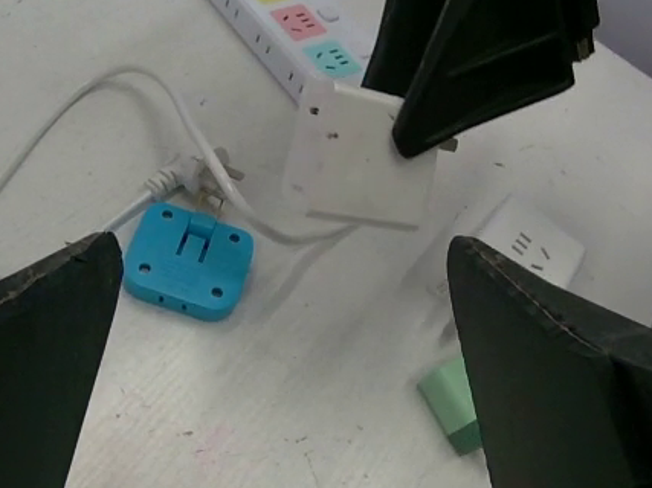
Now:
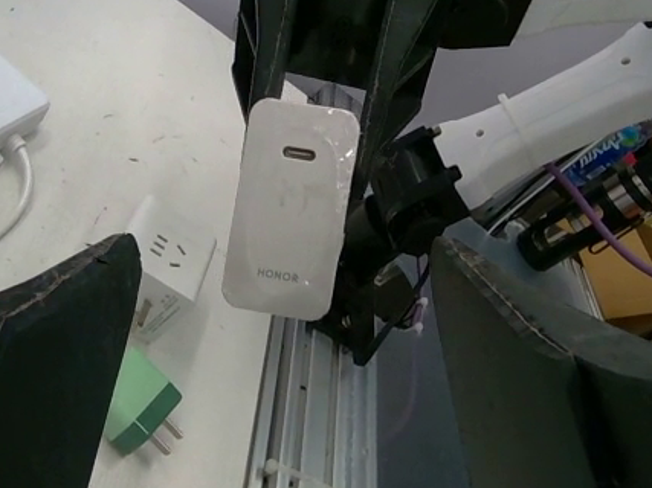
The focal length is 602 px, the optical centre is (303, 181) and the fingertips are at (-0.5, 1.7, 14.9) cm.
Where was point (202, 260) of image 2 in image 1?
[569, 265]
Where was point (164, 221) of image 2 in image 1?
[526, 224]
